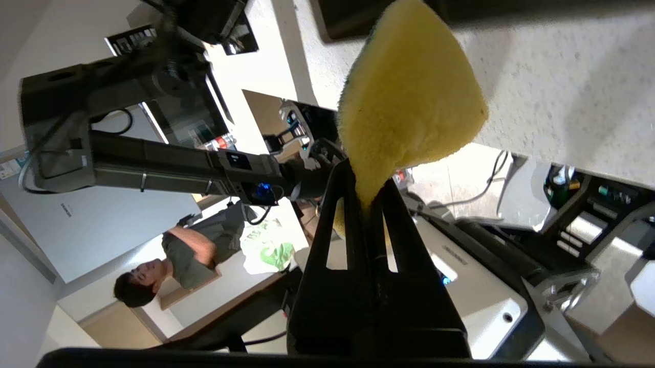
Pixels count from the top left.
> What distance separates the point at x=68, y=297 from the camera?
About 107.3 inches from the camera.
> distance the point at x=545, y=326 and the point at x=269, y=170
About 18.1 inches.
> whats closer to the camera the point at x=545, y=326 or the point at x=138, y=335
Going with the point at x=545, y=326.
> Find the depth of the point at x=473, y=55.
Looks like 10.2 inches.
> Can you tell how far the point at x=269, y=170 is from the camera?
Roughly 23.4 inches from the viewpoint.
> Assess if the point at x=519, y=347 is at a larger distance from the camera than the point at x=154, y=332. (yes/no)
no
